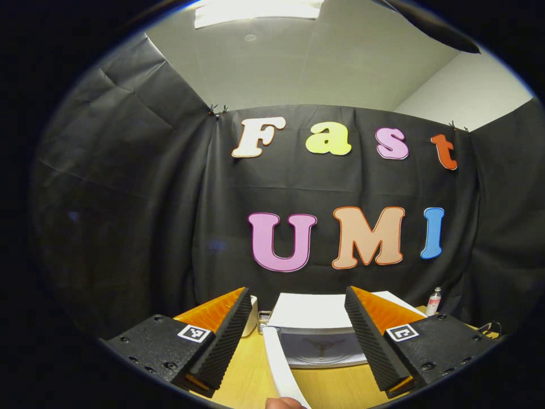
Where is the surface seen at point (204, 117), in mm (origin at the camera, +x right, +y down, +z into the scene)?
(-441, -597, 946)

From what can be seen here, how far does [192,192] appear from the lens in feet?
2.757

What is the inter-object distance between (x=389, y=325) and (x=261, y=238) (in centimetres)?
73.9

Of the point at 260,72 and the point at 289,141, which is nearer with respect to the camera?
the point at 289,141

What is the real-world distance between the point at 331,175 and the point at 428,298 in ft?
3.047

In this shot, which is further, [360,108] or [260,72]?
[260,72]

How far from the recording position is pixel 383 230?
2.203 feet

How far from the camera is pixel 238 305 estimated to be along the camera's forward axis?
0.115 metres

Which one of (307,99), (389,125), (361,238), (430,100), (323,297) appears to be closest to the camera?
(323,297)

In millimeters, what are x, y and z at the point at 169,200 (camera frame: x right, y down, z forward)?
(-457, -22, 709)

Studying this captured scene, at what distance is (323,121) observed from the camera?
89.9 cm

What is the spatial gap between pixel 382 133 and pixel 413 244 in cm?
67.8

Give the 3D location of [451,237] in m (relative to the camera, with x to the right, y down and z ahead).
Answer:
(0.908, 0.193, 0.577)

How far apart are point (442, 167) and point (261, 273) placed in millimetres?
1161

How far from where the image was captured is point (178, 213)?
0.759m

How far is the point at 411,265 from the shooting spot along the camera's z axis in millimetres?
618

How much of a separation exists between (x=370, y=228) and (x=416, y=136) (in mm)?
716

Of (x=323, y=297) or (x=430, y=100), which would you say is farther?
(x=430, y=100)

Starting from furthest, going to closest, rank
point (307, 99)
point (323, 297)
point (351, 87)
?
point (307, 99), point (351, 87), point (323, 297)

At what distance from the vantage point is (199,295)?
2.557ft

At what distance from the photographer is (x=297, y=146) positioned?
878 mm

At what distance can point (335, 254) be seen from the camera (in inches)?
27.58

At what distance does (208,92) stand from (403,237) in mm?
2805
